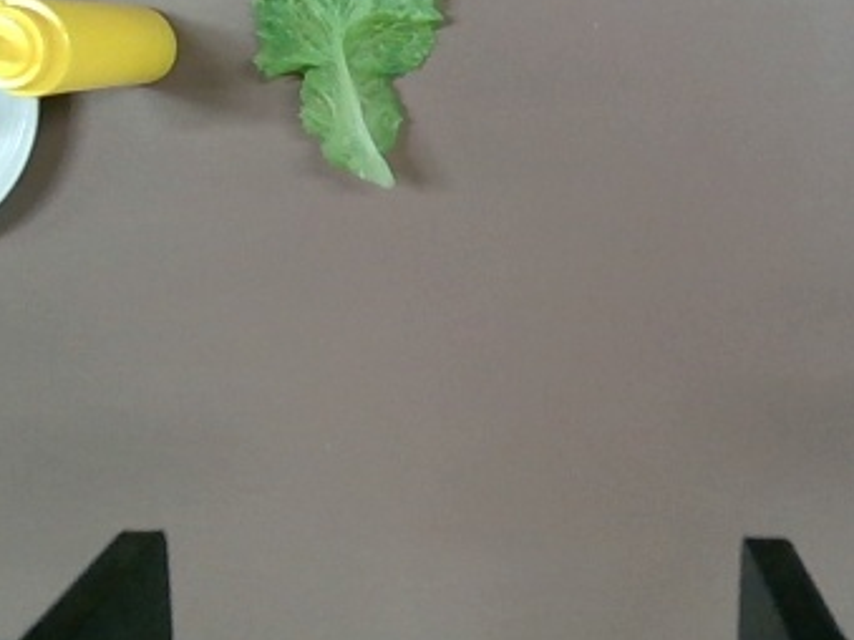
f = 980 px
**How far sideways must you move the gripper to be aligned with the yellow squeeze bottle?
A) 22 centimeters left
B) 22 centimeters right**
A)

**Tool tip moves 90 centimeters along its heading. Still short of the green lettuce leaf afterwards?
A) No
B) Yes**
A)

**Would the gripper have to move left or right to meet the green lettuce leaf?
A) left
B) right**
A)

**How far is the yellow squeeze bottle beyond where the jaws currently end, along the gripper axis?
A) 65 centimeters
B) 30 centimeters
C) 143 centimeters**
B)

